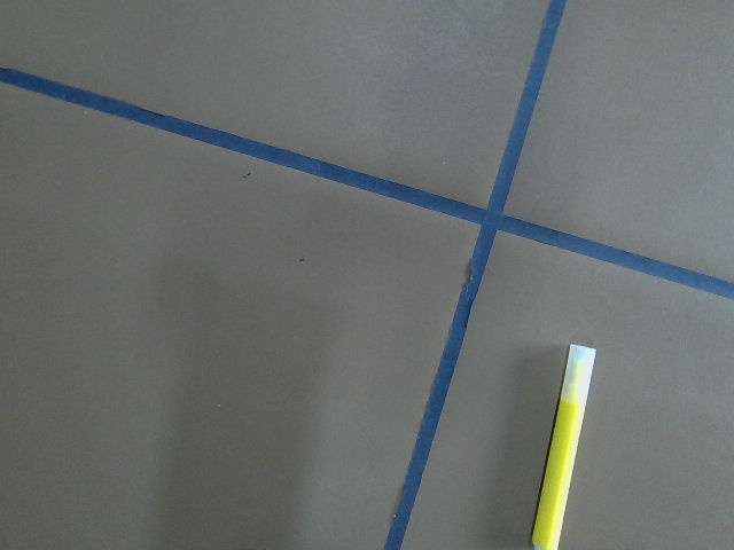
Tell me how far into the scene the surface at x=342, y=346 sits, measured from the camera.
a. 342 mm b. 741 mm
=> a. 342 mm
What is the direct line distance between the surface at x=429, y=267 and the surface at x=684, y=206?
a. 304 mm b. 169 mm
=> b. 169 mm
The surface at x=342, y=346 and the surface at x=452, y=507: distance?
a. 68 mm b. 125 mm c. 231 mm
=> b. 125 mm
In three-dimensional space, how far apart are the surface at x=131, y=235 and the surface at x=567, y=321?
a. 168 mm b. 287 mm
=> b. 287 mm
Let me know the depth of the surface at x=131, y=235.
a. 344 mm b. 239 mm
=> a. 344 mm
